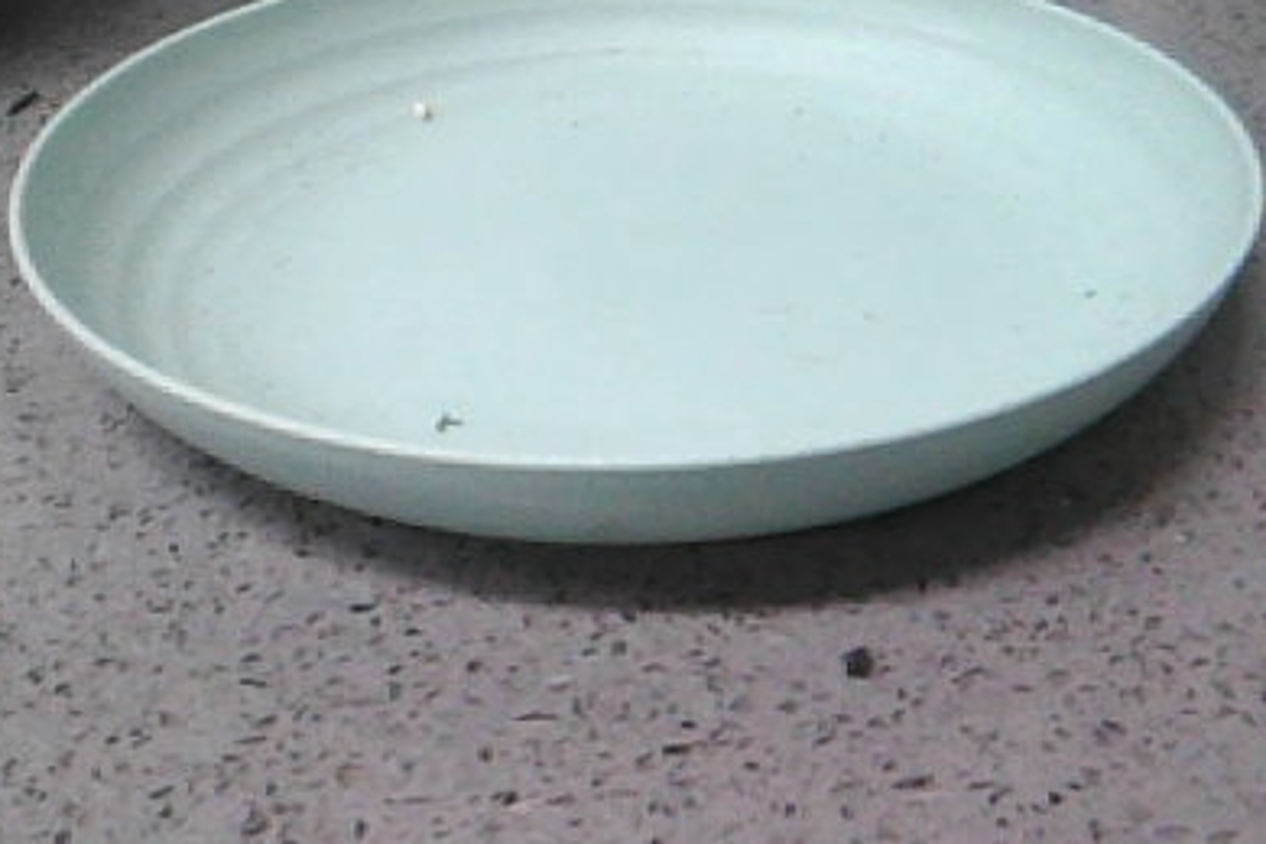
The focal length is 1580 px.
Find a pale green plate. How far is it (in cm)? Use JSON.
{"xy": [637, 219], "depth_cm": 29.6}
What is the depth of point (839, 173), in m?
0.311
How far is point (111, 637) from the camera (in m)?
0.207
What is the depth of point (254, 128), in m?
0.307
